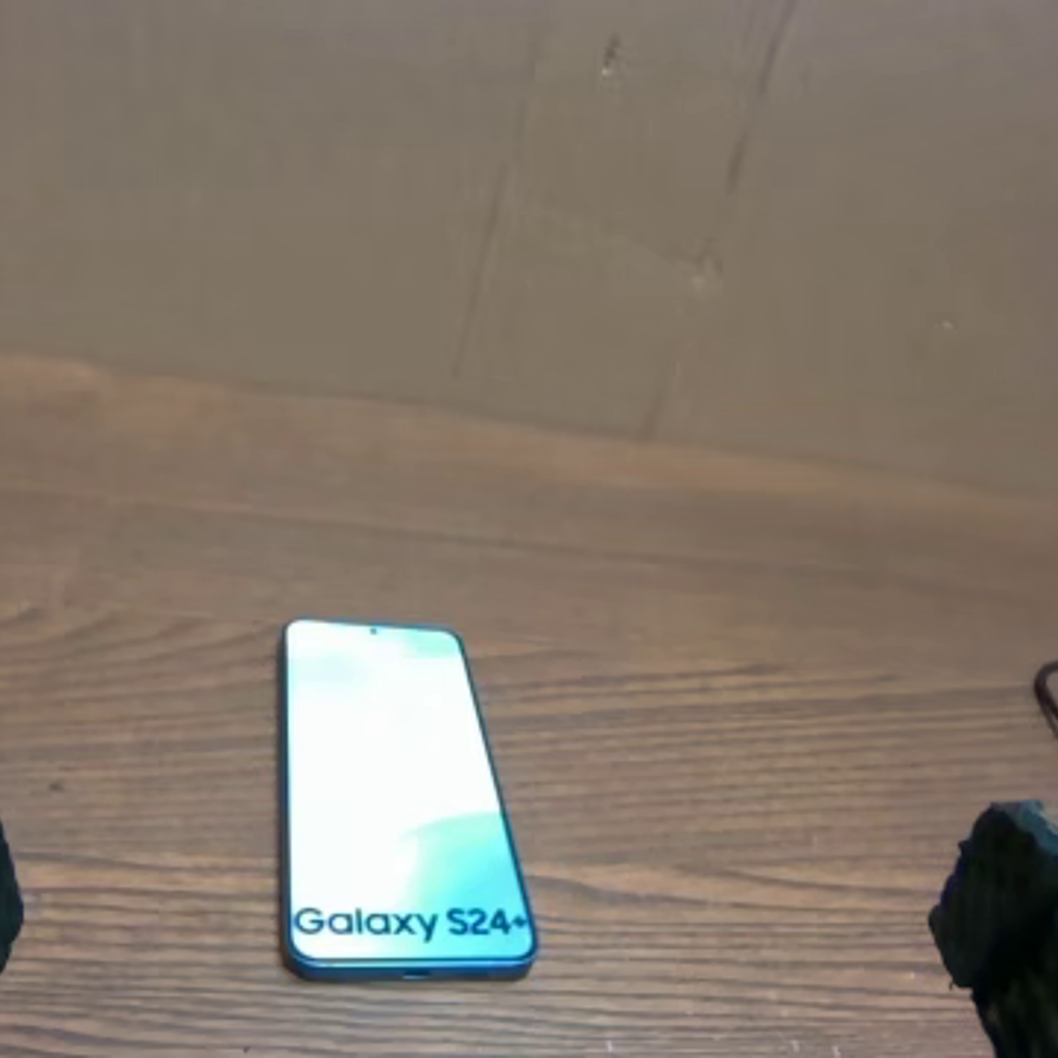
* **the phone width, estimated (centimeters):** 7.4
